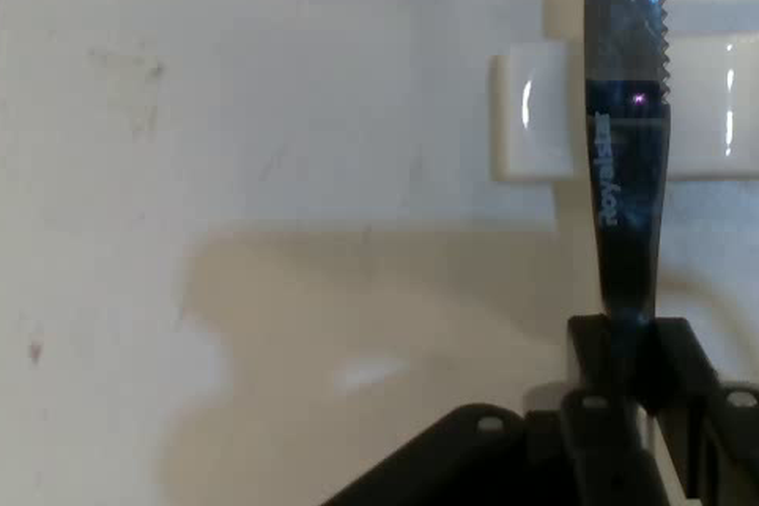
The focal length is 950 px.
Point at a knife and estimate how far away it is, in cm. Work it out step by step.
Pixel: (624, 98)
Endpoints: (585, 75), (669, 72)
Size in pixels = √((669 − 585)² + (75 − 72)²) = 84 px
Real size ≈ 1.5 cm
Depth = focal length × real size ÷ size in pixels = 950 × 1.5 ÷ 84 = 17.0 cm
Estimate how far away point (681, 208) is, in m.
0.223
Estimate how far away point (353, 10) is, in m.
0.231
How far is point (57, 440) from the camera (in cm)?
24.0
